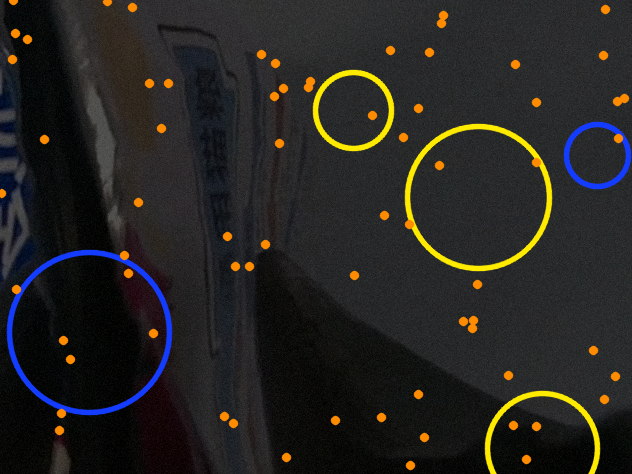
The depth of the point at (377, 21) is 47.4 cm.
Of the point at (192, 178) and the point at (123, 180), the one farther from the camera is the point at (192, 178).
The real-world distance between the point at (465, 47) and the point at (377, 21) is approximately 6.4 cm.
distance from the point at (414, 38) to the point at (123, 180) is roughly 39.9 cm
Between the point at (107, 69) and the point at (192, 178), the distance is 3.6 cm.
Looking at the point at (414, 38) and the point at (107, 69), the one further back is the point at (414, 38).
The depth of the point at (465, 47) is 50.6 cm.
